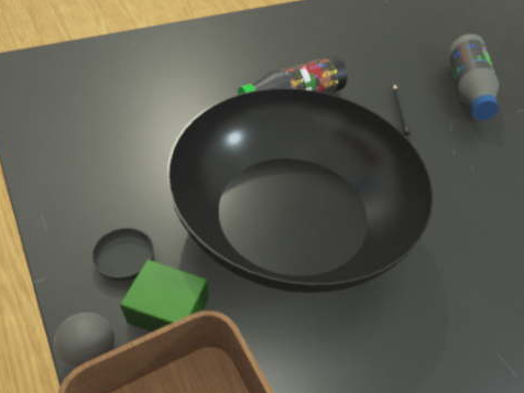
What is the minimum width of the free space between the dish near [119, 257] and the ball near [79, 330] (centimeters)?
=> roughly 4.2 centimetres
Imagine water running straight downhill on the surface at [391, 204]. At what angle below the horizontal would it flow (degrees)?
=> roughly 45 deg
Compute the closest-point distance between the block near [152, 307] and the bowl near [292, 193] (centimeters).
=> roughly 1.6 centimetres
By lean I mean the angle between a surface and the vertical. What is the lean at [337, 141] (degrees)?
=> roughly 43 deg
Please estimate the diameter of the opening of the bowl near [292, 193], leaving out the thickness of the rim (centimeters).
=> roughly 23.9 centimetres
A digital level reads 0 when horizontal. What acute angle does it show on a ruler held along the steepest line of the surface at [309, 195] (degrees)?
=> roughly 0 deg
